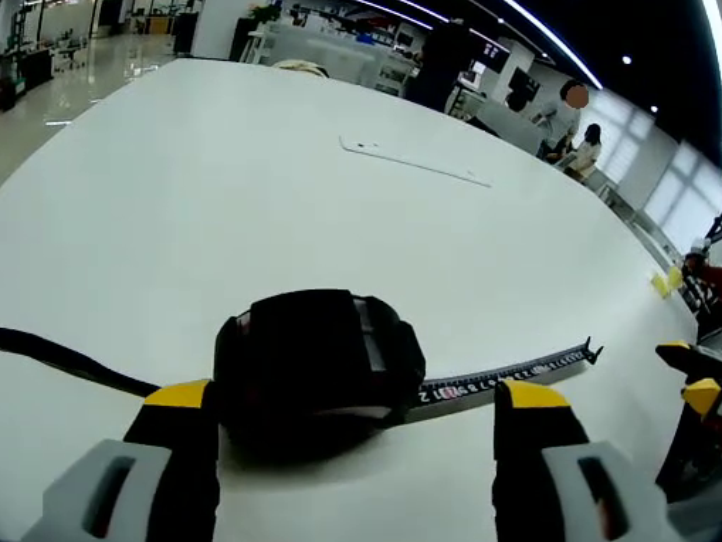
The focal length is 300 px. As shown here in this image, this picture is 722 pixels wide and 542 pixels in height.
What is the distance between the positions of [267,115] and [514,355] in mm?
472

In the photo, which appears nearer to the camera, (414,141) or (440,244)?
(440,244)

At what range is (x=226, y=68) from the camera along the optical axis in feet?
1.99

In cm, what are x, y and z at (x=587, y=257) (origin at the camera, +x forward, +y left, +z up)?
(48.2, -46.3, 1.9)

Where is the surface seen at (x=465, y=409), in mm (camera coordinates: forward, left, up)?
(176, -69, -94)

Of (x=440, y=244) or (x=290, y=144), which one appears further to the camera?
(x=290, y=144)

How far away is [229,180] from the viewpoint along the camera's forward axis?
0.27 metres

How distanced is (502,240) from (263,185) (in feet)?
1.01

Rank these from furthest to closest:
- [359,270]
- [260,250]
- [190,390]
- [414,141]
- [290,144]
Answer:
[414,141] → [290,144] → [359,270] → [260,250] → [190,390]

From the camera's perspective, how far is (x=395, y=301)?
226 millimetres

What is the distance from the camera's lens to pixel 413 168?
0.45 m

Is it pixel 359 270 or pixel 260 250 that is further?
pixel 359 270

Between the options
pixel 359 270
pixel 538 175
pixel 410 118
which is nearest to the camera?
pixel 359 270

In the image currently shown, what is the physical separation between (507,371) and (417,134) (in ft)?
1.84

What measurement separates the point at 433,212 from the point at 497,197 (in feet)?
0.72

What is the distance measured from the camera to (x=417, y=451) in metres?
0.15

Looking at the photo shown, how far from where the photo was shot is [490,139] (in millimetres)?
961

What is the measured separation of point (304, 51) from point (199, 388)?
1.22m

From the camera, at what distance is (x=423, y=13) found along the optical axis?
432.1 centimetres

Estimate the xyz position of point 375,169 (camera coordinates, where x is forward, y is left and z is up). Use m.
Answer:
(0.388, -0.019, 0.137)

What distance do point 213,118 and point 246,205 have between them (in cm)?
22.7

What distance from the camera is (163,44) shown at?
312.0 centimetres

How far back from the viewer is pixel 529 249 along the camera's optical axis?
388 mm
